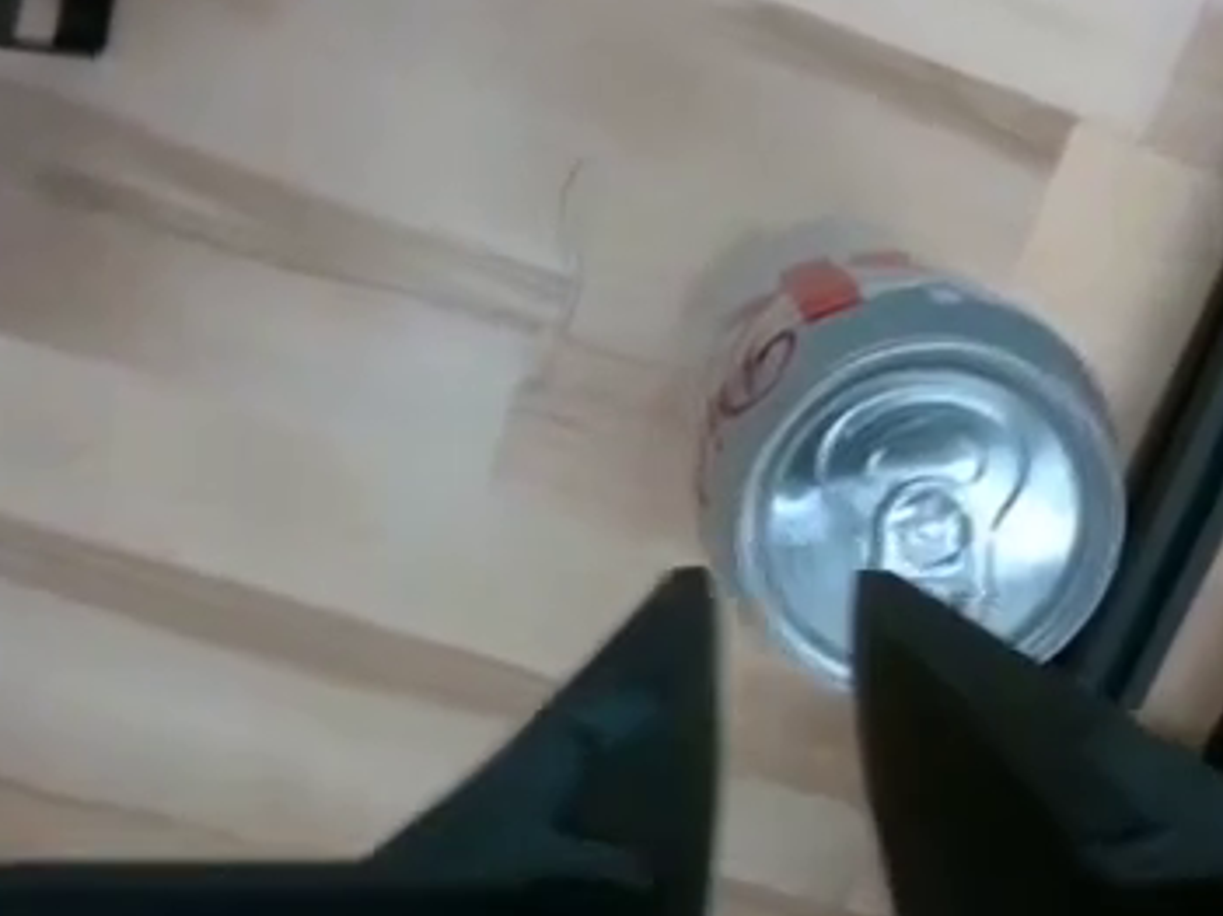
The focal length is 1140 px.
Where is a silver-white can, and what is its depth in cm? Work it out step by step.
Location: (938, 508)
Endpoints: (700, 456), (1112, 456)
Size in the image = 1112 - 700 = 412 px
Actual size ≈ 5.9 cm
Distance from the camera = focal length · actual size / size in the image = 1140 · 5.9 / 412 = 16.3 cm
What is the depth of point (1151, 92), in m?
0.264
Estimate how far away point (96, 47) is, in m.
0.253
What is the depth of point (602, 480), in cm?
28.5
